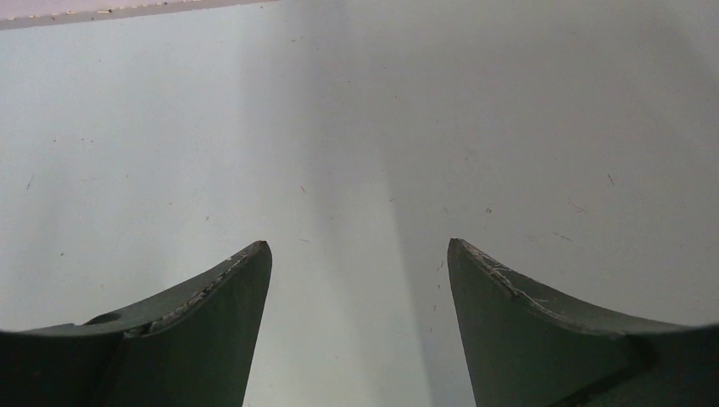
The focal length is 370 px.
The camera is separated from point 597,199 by 285 mm.
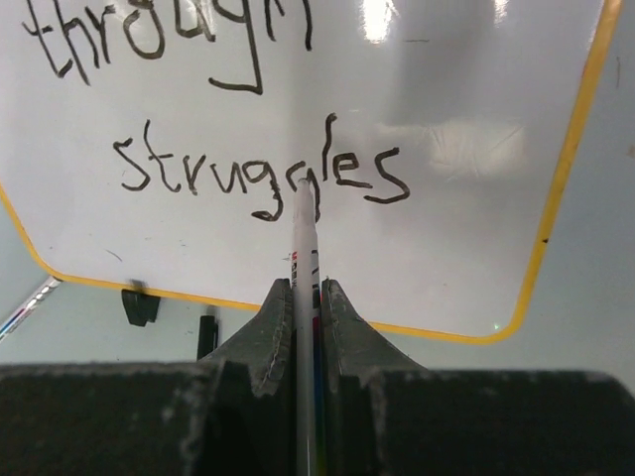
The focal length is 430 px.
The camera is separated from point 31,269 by 364 mm.
